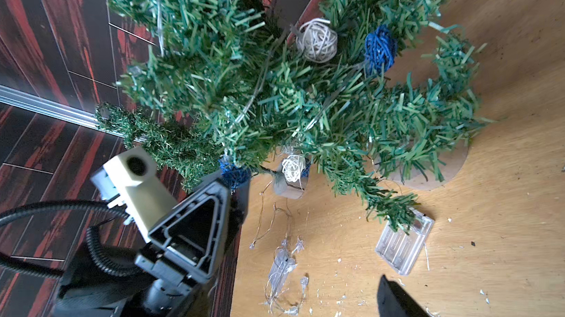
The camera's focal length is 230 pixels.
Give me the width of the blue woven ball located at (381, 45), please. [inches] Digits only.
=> 0.9
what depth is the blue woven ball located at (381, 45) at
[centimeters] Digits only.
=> 16.0
